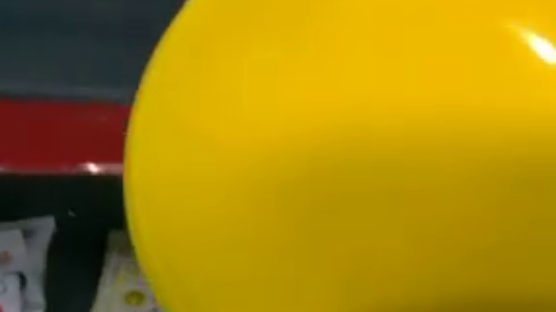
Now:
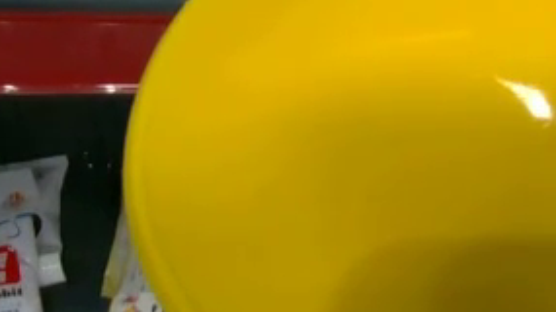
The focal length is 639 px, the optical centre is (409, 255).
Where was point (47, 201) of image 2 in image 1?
[34, 260]
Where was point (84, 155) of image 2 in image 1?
[71, 215]
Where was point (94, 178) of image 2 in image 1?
[80, 239]
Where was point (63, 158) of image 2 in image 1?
[50, 219]
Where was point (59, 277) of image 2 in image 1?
out of view
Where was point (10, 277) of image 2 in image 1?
out of view
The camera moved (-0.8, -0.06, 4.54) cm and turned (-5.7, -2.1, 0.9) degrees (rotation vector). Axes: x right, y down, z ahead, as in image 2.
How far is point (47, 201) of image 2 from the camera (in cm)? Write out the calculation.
Match in image 1: (34, 260)
Lens distortion: too large to triangulate
Estimated depth ≈ 69.9 cm
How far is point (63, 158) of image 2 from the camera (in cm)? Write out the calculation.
Match in image 1: (50, 219)
Lens distortion: too large to triangulate
Estimated depth ≈ 73.2 cm
